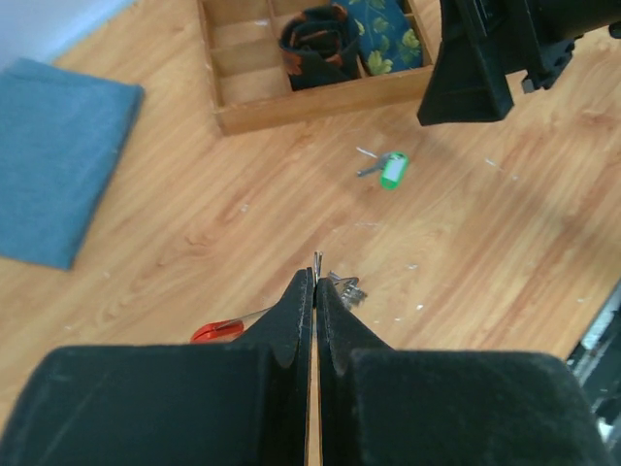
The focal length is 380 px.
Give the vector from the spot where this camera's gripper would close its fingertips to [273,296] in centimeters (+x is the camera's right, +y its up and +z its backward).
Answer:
(-4.5, -4.4, -24.7)

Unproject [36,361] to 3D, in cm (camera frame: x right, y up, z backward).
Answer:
(-28.7, -12.8, -38.3)

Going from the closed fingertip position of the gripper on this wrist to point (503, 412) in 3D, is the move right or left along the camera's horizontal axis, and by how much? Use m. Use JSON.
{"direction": "right", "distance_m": 0.016}

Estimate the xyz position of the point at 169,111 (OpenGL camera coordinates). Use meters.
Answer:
(-0.186, 0.158, -0.476)

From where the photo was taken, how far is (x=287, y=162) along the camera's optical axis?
44.7 centimetres

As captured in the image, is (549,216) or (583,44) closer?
(549,216)

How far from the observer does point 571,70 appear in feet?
1.56

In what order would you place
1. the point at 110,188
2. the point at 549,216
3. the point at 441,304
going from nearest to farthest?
the point at 441,304
the point at 549,216
the point at 110,188

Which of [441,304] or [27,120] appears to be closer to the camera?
[441,304]

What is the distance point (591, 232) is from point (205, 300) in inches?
16.60

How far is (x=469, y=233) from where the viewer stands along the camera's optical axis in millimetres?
411

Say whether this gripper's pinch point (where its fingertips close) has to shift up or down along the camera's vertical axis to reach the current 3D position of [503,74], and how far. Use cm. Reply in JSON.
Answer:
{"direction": "up", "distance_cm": 12.1}

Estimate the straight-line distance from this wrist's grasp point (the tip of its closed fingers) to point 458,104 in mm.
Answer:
197

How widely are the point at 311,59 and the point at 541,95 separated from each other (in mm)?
293

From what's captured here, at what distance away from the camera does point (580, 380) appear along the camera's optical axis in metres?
0.36

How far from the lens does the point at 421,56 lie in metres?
0.45

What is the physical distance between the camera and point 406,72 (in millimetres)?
424

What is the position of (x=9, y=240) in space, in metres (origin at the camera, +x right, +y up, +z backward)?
(-0.336, -0.004, -0.409)

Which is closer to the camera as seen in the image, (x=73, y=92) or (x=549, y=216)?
(x=549, y=216)

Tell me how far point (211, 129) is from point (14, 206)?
0.778 ft

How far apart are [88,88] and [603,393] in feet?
2.13

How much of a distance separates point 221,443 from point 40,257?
47.1 cm

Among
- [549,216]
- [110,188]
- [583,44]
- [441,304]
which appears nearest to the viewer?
[441,304]

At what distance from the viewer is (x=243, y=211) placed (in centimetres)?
42.9

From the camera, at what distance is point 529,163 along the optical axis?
436mm

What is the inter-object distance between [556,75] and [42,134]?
528 millimetres

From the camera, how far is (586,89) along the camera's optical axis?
466mm
